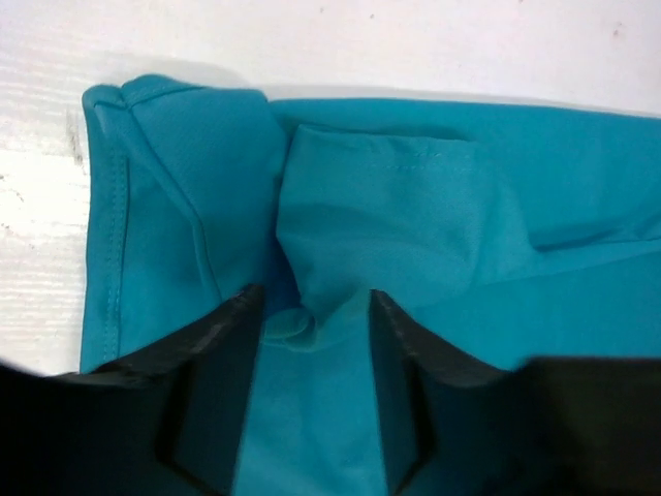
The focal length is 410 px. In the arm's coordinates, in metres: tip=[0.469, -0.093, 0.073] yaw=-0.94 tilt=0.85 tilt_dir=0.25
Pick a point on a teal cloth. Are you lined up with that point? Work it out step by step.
Teal cloth: at (506, 221)
Where the gripper would land if lowered vertically: (300, 289)
Error right in the image ~ 0.114 m
Error up in the image ~ 0.026 m
Image right, in the arm's axes = (cos(yaw), sin(yaw)) = (cos(-0.94), sin(-0.94)) = (0.590, -0.808)
Image up, in the arm's axes = (-sin(yaw), cos(yaw)) = (0.808, 0.590)
Move = error right * image right + error up * image up = 0.114 * (0.590, -0.808) + 0.026 * (0.808, 0.590) = (0.088, -0.077) m
New position = tip + move = (0.469, -0.093) + (0.088, -0.077) = (0.557, -0.170) m
Length of the move = sqrt(0.088**2 + (-0.077)**2) = 0.117 m
Lined up (within 0.02 m)? 0.117 >= 0.02, so no
